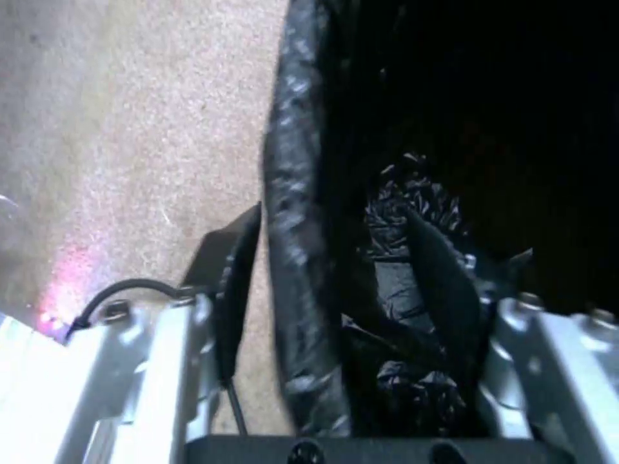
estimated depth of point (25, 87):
37.2 centimetres.
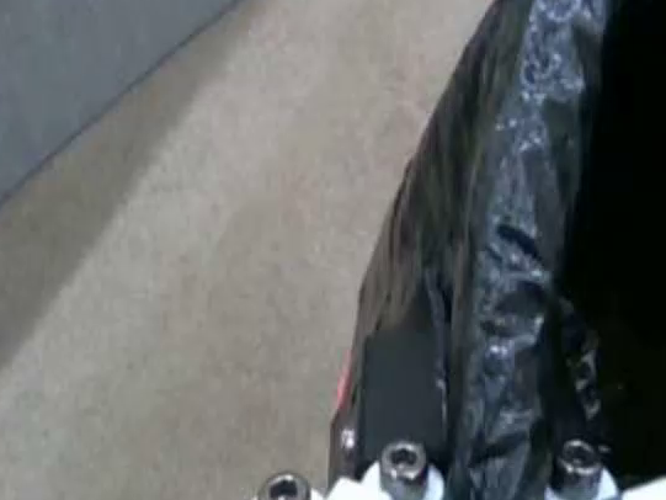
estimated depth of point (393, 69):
70.0 centimetres.
